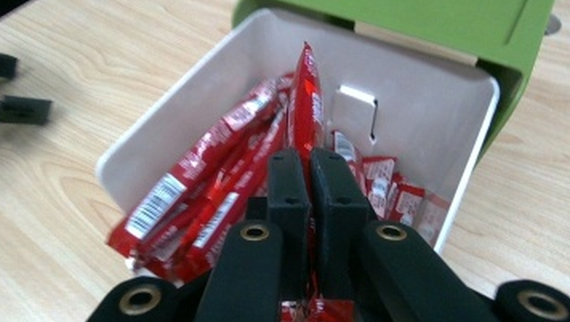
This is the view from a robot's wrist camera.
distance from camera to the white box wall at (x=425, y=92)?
184 mm
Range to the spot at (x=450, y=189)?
149 mm
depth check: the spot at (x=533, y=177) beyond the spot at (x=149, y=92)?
nope
